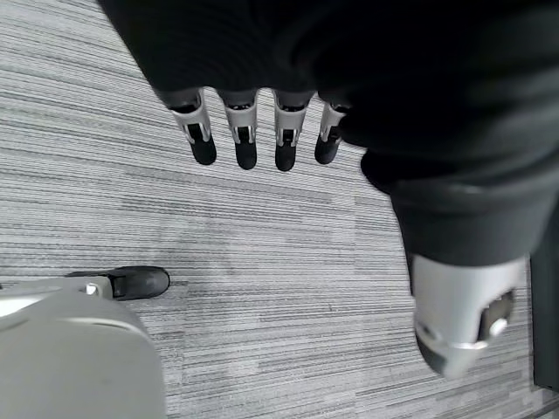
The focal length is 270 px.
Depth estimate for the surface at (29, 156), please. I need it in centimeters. Around 49.4 cm
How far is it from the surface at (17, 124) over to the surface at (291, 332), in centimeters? Around 70.6 cm
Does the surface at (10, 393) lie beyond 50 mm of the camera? Yep
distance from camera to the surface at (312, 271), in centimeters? Around 73.1 cm
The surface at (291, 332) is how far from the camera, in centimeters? Around 69.4 cm
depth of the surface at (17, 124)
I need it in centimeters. Around 48.8 cm
